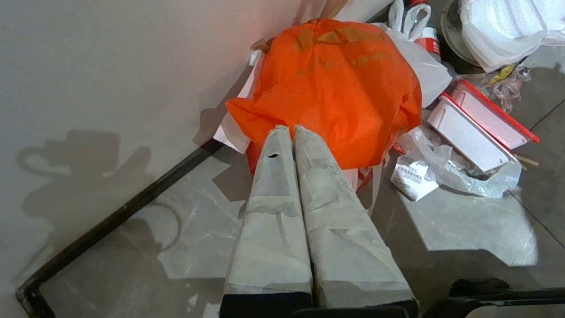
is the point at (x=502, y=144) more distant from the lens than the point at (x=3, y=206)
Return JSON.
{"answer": true}

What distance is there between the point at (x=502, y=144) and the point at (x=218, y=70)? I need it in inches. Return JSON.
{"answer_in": 20.2}

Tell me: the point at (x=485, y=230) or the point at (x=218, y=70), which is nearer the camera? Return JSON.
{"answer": "point at (x=218, y=70)"}

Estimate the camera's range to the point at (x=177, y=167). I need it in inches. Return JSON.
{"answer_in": 25.9}

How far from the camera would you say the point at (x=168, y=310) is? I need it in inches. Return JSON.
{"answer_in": 24.8}

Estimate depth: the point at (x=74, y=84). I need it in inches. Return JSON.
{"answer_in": 12.2}

